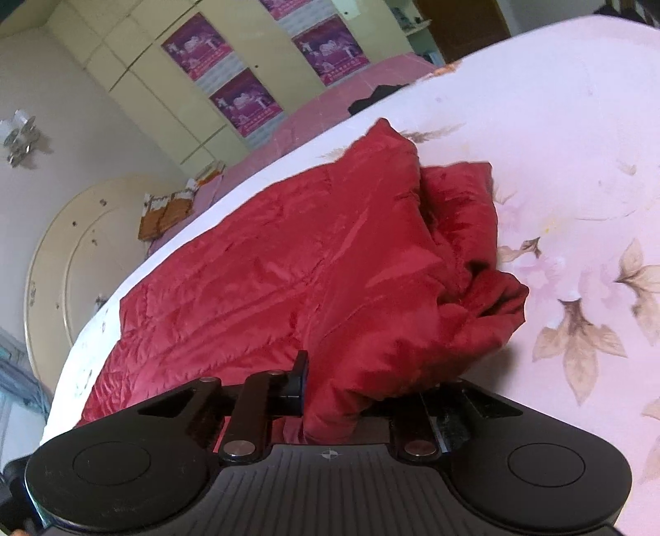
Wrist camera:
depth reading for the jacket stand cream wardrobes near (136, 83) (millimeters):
1590
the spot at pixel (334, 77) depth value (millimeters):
1859
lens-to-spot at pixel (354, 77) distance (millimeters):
1512
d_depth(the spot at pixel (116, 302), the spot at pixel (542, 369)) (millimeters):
465
